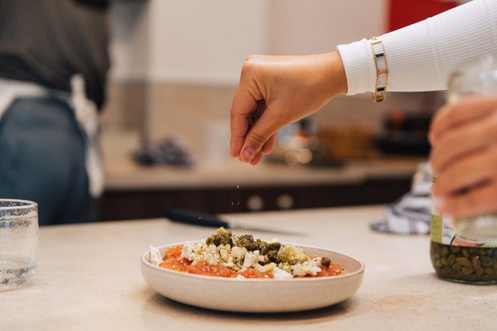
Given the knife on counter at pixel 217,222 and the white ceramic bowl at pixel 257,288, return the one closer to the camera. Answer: The nearer one is the white ceramic bowl.
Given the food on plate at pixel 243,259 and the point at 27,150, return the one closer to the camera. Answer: The nearer one is the food on plate at pixel 243,259.
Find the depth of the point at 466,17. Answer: Maybe 98.1 cm.
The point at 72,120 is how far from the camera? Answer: The point at 72,120 sits about 168.2 cm away.
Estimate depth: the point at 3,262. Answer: Looks like 91.4 cm.
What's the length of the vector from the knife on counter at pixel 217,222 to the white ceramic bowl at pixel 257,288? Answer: Just about 43.3 cm.
